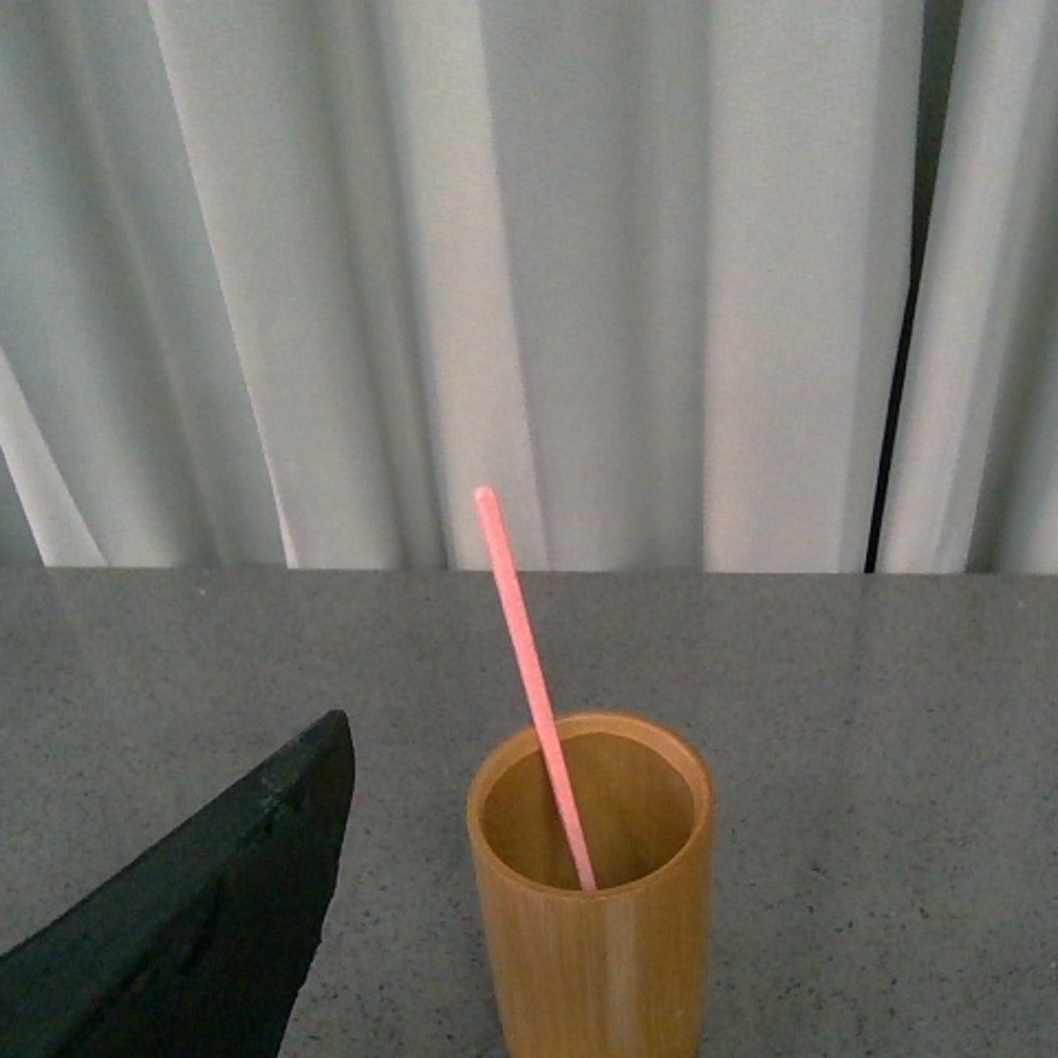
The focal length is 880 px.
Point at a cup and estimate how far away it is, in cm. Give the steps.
Position in the image: (596, 970)
Opposite edges: (479, 884), (708, 884)
Apparent size = 708 - 479 = 229 px
True size: about 7.3 cm
Depth = focal length * true size / apparent size = 880 * 7.3 / 229 = 28.1 cm
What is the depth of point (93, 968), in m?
0.06
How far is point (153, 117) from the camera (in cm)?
54.4
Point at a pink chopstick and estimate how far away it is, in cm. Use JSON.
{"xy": [488, 512], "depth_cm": 30.4}
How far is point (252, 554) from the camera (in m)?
0.72
